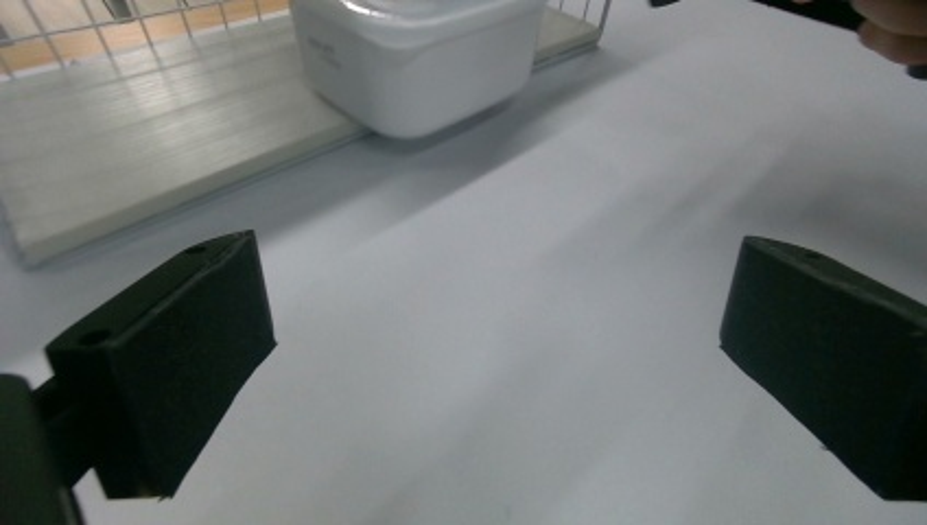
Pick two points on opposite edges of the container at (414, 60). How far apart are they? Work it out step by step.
Actual size ~ 12.4 cm
Edge pixels: (307, 68), (530, 68)
Apparent size = 530 - 307 = 223 px
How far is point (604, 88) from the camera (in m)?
0.34
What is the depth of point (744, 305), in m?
0.09
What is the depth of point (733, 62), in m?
0.39
